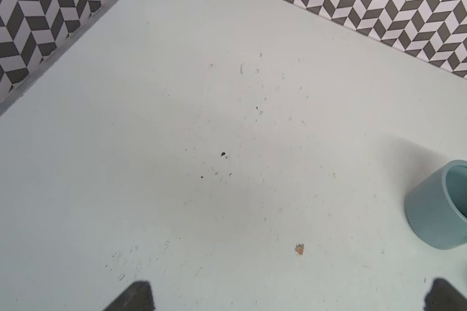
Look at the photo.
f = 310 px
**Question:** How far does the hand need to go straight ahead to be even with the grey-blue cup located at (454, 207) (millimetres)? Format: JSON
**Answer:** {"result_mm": 175}

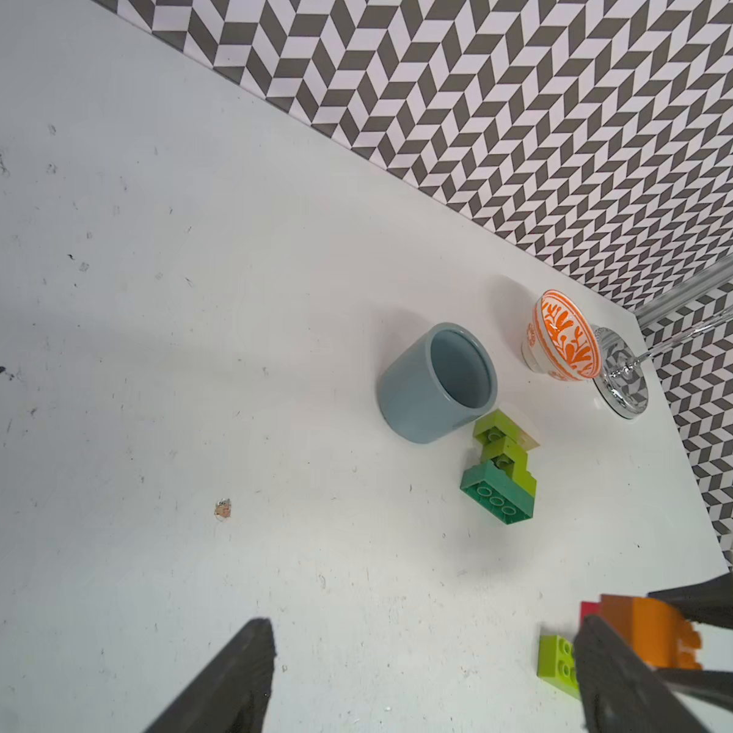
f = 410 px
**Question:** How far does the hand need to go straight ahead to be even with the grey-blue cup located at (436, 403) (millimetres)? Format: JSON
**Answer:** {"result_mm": 213}

